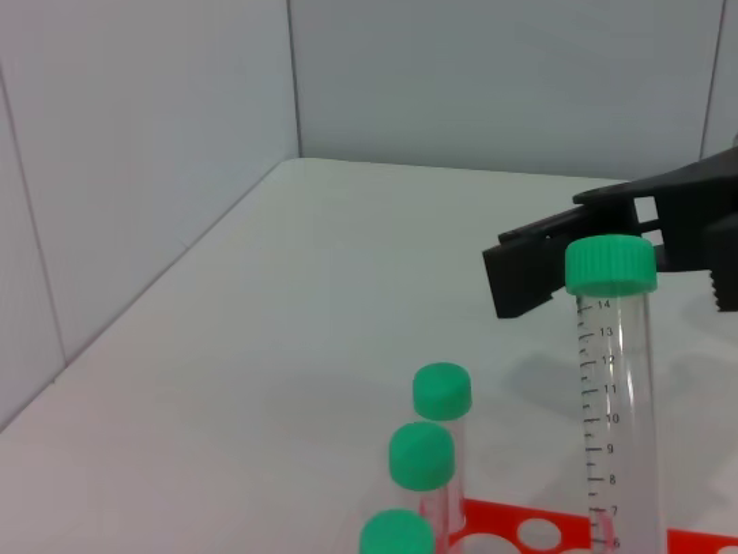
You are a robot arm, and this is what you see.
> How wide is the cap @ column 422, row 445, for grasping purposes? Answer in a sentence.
The span of the cap @ column 422, row 445 from edge to edge is 2.0 centimetres.
